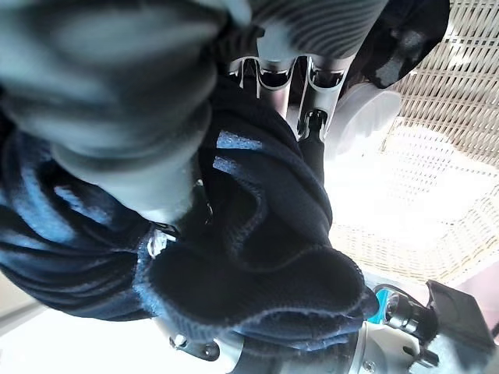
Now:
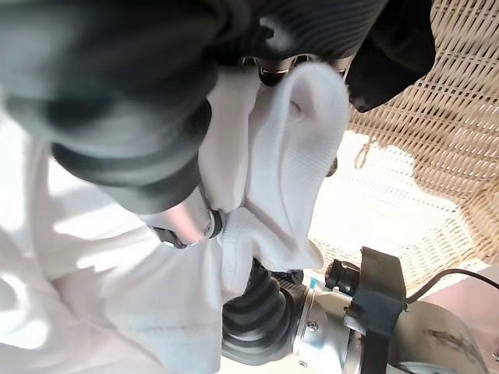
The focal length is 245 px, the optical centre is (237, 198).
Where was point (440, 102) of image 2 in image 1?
[478, 57]
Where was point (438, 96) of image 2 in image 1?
[475, 50]
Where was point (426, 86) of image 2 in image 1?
[462, 41]
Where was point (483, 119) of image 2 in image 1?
out of view
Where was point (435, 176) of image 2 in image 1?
[479, 139]
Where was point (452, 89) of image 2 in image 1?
[489, 41]
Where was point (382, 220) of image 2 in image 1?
[422, 196]
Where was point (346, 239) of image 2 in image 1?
[383, 221]
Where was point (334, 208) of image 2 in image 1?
[368, 189]
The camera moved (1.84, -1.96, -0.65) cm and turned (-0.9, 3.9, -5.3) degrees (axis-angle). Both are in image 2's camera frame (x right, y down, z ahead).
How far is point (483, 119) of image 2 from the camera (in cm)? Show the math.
In image 1: out of view, so can't triangulate
Estimated depth: about 24.3 cm
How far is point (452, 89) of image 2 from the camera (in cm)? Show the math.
In image 1: (489, 41)
Lens distortion: too large to triangulate
Estimated depth: about 23.6 cm
